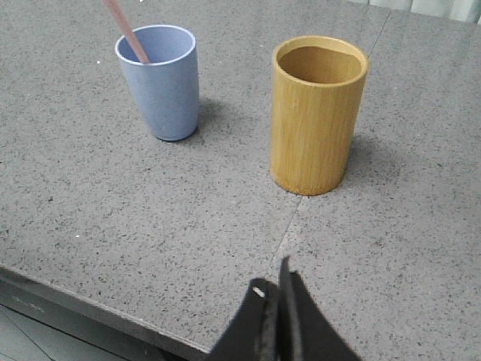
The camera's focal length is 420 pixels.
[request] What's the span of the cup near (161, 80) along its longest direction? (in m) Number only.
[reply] 0.122
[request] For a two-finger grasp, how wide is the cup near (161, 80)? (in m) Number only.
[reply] 0.069
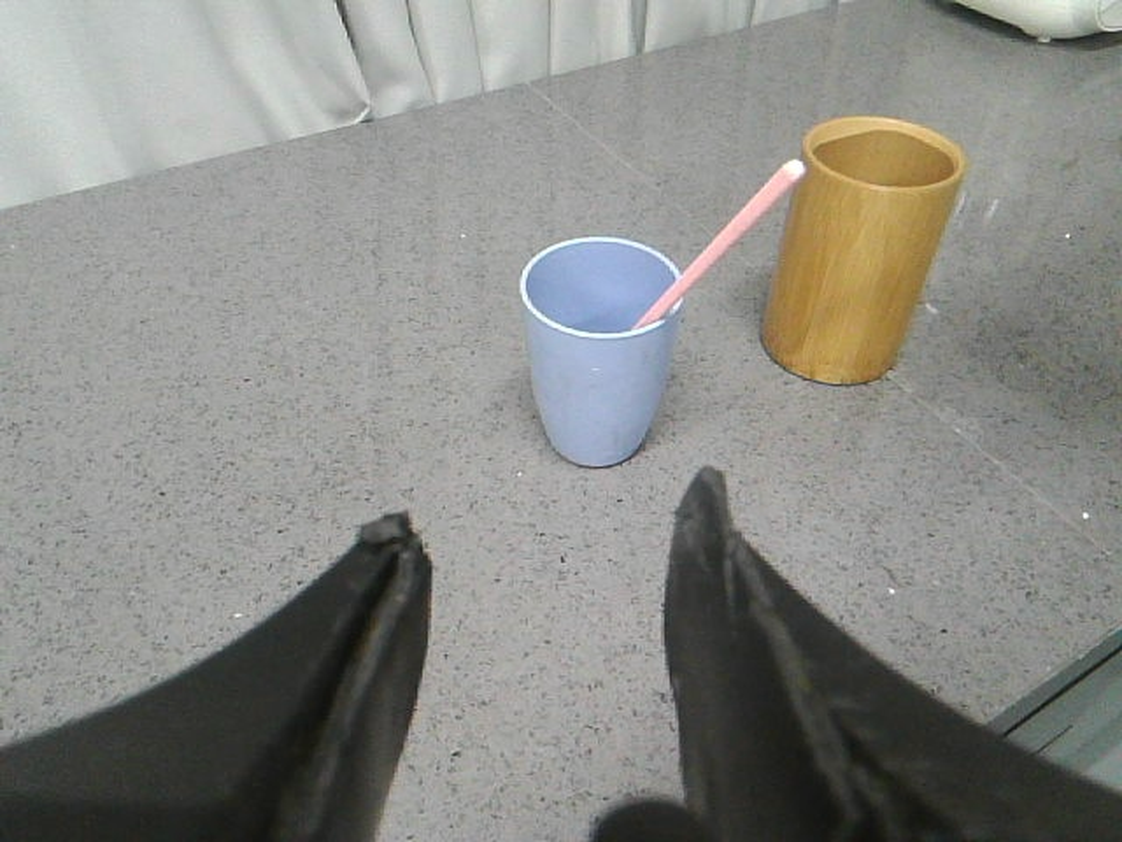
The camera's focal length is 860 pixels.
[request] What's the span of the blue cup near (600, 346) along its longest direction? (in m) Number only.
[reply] 0.118
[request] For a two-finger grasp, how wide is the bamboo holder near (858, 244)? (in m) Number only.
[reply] 0.076
